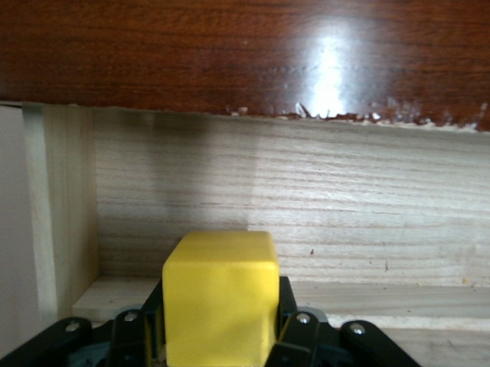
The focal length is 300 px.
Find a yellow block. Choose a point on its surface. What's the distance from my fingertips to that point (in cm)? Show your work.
Where the fingertips would meet: pixel (227, 292), depth ≈ 16.4 cm
Yellow block: pixel (220, 274), depth ≈ 12.7 cm
Ahead = object depth - fingertip depth = 12.7 - 16.4 = -3.7 cm
Right of the fingertips ≈ -0.1 cm
Down from the fingertips ≈ -2.1 cm
Straight-line distance = √(ahead² + right² + down²) = √((-3.7)² + (-0.1)² + (-2.1)²) = 4.3 cm
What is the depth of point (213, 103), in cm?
11.0
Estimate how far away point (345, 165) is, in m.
0.203
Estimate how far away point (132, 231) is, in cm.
20.3
